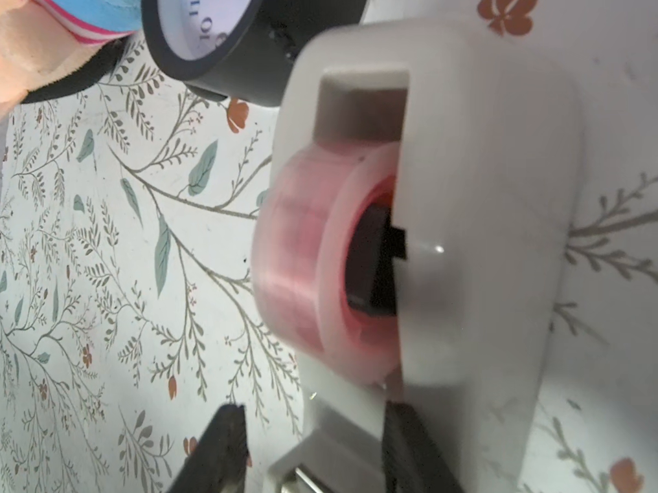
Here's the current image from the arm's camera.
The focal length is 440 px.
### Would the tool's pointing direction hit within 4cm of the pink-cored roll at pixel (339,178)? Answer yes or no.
no

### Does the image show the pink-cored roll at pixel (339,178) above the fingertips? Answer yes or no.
yes

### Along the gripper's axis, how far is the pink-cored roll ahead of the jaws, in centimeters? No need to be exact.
1cm

